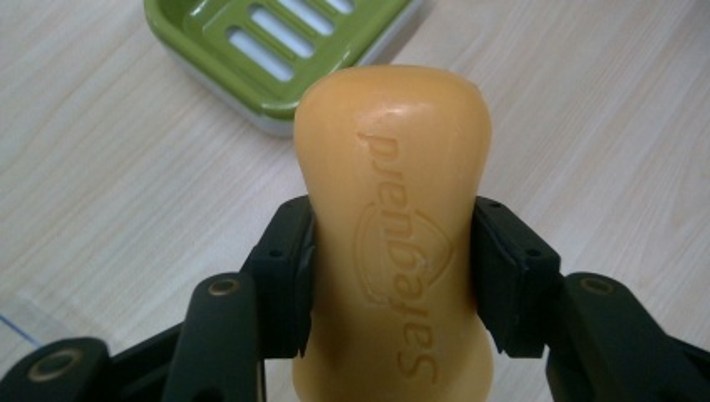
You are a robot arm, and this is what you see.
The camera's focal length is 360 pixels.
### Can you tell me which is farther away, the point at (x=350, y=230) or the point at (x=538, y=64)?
The point at (x=538, y=64)

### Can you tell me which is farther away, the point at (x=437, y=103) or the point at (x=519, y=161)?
The point at (x=519, y=161)

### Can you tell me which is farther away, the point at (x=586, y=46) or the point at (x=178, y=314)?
The point at (x=586, y=46)

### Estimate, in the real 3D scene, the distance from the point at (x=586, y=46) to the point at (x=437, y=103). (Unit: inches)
About 7.8 in

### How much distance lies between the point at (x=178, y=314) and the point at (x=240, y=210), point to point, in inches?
About 2.3 in

